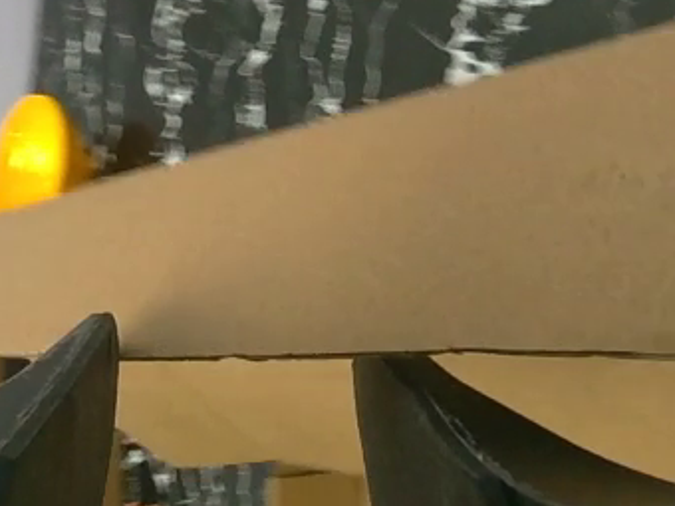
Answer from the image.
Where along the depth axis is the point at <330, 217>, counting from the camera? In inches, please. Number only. 6.0
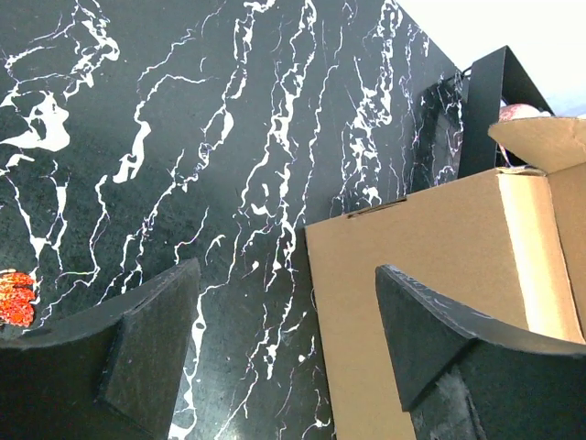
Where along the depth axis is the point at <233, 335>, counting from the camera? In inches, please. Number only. 10.8
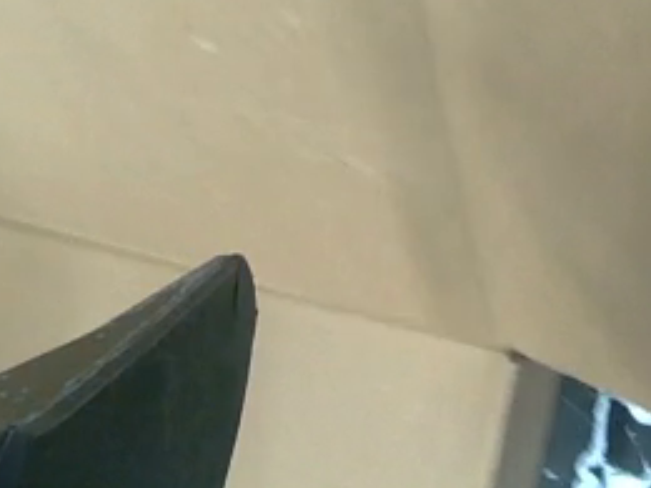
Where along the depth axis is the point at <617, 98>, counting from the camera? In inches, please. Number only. 6.3
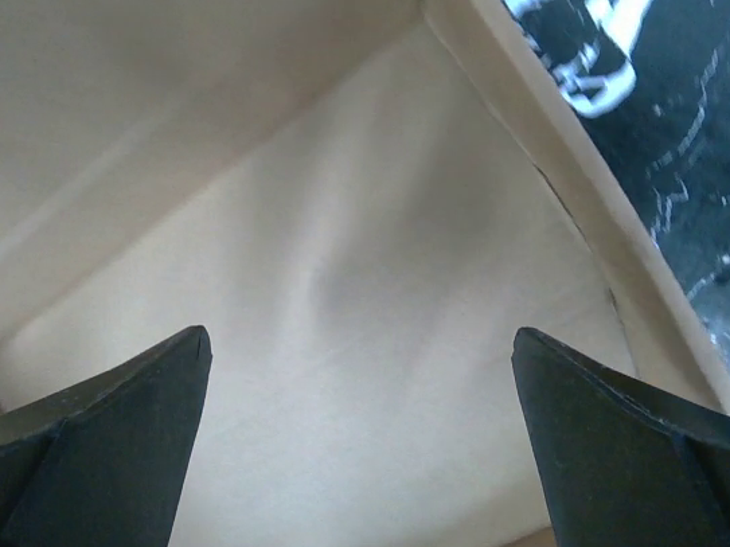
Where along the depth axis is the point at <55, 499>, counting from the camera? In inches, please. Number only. 3.0
